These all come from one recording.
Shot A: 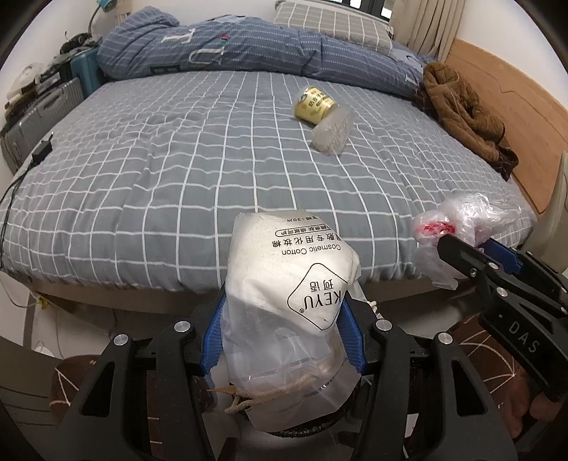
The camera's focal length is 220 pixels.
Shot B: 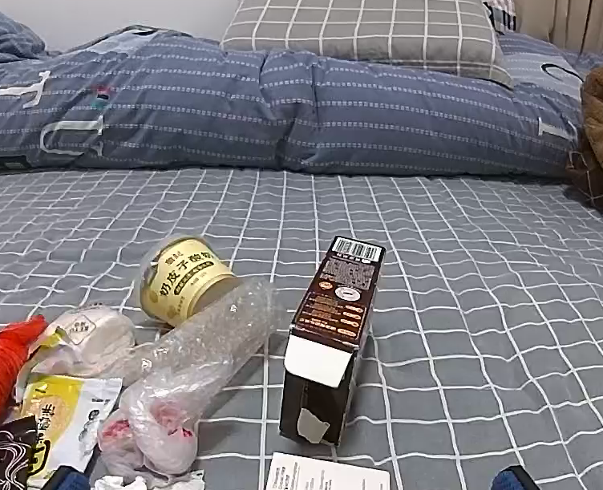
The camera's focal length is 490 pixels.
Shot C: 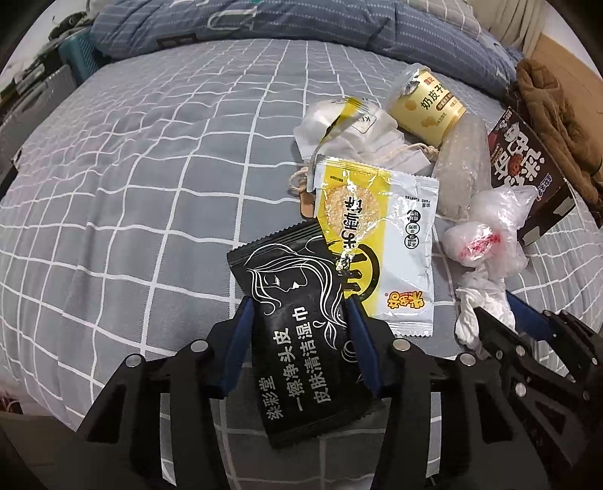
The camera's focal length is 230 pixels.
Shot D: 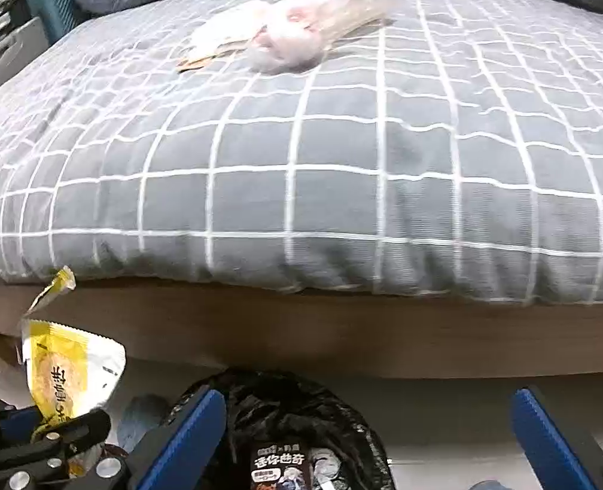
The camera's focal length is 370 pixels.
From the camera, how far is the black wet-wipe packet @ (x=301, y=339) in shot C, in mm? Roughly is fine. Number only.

104

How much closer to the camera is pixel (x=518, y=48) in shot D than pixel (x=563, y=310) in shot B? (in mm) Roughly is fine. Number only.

177

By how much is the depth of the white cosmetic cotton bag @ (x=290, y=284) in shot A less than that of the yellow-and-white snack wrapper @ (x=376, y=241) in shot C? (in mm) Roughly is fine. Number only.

50

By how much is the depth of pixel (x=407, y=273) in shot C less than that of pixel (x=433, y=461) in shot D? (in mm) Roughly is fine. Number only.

370

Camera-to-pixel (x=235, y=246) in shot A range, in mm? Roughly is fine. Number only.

107

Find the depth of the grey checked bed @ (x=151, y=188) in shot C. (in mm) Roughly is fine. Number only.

149

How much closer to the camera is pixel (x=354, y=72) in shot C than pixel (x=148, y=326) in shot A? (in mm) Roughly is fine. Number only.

258

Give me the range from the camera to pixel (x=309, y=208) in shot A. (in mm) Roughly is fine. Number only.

270

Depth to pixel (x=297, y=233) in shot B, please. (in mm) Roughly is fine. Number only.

677

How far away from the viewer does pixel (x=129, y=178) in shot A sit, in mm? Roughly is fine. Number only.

267

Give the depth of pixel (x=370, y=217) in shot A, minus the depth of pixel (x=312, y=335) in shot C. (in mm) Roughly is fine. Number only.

172

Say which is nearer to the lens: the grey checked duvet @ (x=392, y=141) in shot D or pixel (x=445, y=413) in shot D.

grey checked duvet @ (x=392, y=141) in shot D

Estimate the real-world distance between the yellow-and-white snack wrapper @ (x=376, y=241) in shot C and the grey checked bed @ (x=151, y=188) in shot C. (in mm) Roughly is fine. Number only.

168

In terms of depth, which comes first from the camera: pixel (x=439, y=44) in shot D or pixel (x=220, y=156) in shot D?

pixel (x=220, y=156) in shot D

